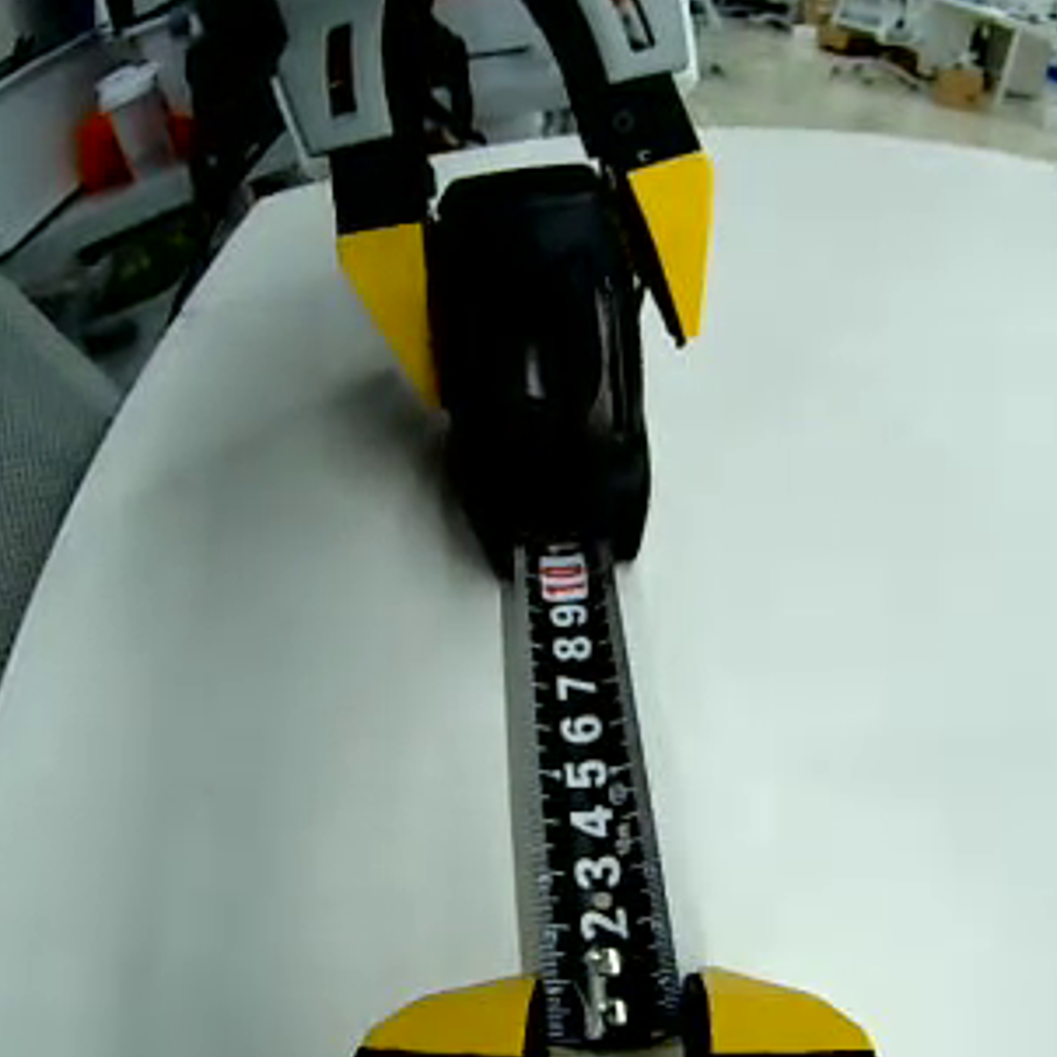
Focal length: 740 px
Does the width of the tape measure exceed 6 cm? (yes/no) no
Work out how far the tape measure is from the camera's viewpoint. Round it. Answer in a sentence. In camera coordinates, the tape measure has a depth of 12 cm.
